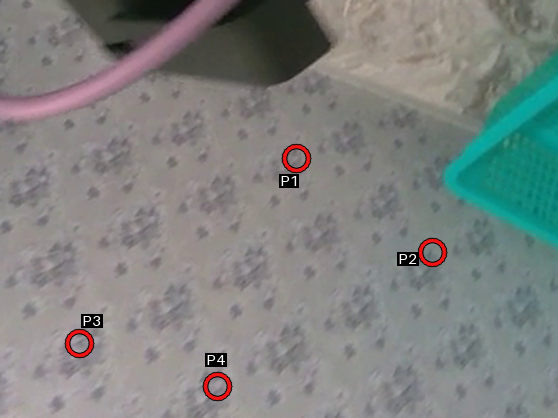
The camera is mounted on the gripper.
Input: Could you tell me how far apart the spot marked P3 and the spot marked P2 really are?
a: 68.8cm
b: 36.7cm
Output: b
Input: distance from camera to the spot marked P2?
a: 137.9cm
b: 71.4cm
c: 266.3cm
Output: b
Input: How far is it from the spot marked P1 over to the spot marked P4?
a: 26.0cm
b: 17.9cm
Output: a
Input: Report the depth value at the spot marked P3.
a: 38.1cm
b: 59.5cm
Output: b
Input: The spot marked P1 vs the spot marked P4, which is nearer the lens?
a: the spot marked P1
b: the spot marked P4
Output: b
